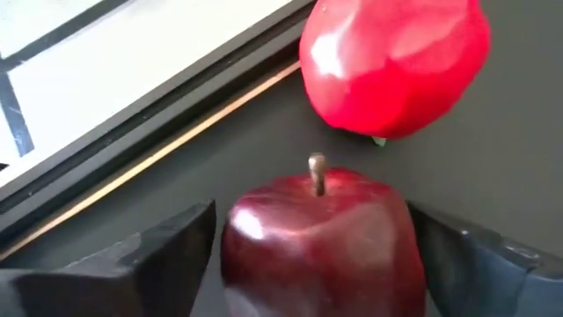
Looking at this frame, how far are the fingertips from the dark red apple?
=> The distance separating the dark red apple from the fingertips is 3.4 centimetres.
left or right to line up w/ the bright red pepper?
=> Relative to my fingers, the bright red pepper is on my right.
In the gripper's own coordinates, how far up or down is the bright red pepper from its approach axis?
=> Measured in the wrist cam image, the bright red pepper's vertical distance from the end effector's aim line is 5.4 centimetres up.
